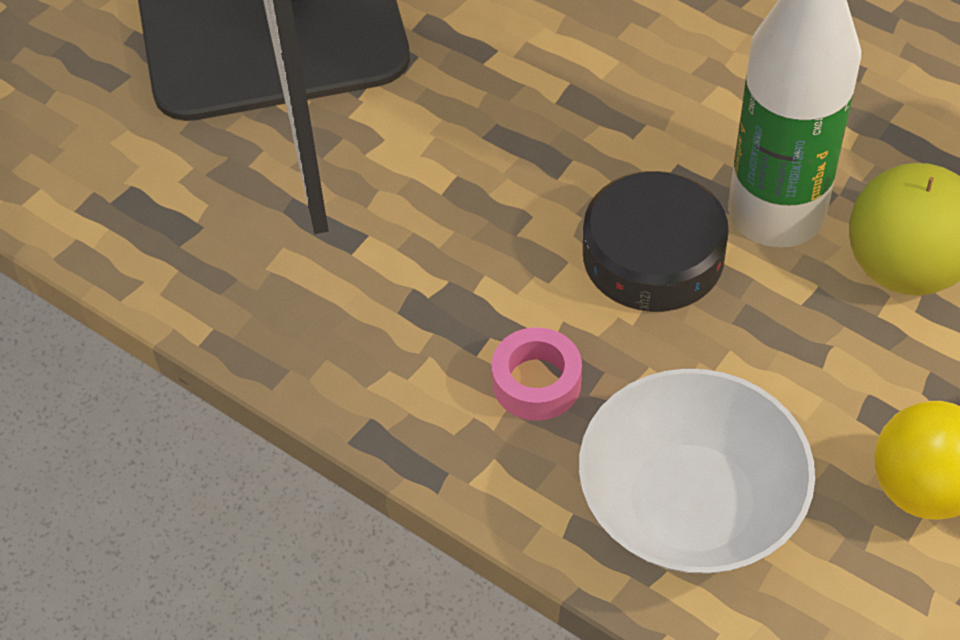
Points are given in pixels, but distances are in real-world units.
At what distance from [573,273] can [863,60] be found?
258 mm

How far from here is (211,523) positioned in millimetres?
1998

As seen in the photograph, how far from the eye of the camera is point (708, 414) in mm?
952

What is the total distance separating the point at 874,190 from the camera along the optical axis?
3.227ft

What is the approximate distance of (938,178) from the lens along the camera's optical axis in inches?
38.39

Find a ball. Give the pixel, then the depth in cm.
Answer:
[922,460], 88.6 cm

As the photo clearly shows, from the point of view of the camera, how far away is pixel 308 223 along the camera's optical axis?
105.9 centimetres

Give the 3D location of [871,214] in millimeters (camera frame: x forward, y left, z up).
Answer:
(977, -222, 60)

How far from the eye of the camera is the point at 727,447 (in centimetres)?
95.1

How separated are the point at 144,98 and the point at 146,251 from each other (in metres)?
0.127

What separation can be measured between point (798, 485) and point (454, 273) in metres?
0.249

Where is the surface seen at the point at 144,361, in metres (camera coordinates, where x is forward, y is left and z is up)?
(1.034, 0.202, -0.025)

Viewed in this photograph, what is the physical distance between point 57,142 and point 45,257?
0.304ft

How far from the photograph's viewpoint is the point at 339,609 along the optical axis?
1.931m

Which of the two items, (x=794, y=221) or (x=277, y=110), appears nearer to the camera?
(x=794, y=221)

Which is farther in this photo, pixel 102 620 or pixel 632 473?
pixel 102 620

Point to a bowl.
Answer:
(696, 470)

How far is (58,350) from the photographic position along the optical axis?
2.145 meters

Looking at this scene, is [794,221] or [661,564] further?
[794,221]
